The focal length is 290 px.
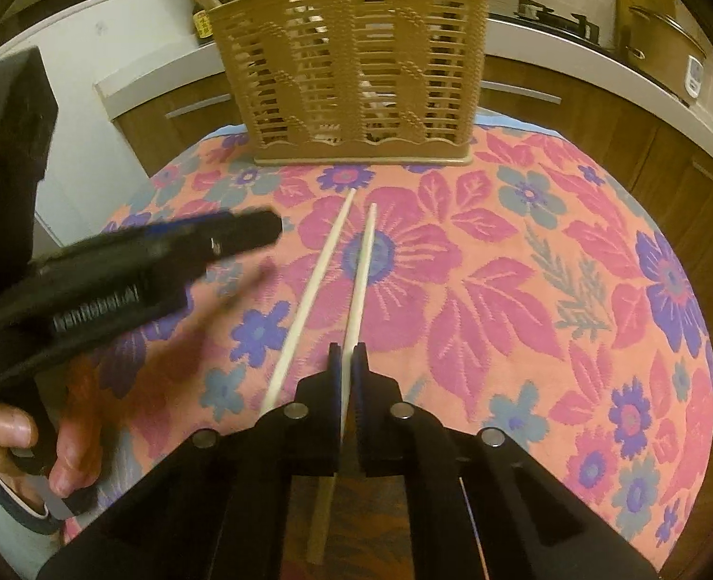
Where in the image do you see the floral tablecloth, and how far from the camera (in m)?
(540, 269), 0.148 m

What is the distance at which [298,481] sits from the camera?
104mm

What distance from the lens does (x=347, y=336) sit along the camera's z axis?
13.8 cm

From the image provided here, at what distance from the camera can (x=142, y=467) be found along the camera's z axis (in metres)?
0.104

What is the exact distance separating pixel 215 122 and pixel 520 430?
54.0cm

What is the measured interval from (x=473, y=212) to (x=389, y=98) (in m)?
0.095

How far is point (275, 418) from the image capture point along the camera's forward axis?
7.7cm

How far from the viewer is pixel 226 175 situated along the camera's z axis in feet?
0.740

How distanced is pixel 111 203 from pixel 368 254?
1.865 ft

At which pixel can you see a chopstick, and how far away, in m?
(362, 269), 0.159 m

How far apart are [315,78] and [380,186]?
9.0cm

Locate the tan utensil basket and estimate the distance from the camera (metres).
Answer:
(355, 70), 0.148 metres

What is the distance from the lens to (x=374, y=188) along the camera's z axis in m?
0.195

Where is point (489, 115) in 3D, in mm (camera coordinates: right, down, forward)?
(146, -188, 252)

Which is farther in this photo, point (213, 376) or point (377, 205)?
point (377, 205)

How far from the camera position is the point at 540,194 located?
0.182m

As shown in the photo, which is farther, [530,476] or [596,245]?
[596,245]

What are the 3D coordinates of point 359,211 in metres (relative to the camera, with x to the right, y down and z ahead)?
(0.002, -0.050, 0.183)

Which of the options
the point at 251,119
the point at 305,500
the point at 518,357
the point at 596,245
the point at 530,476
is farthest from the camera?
the point at 251,119

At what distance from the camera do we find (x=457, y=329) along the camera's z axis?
0.446 feet
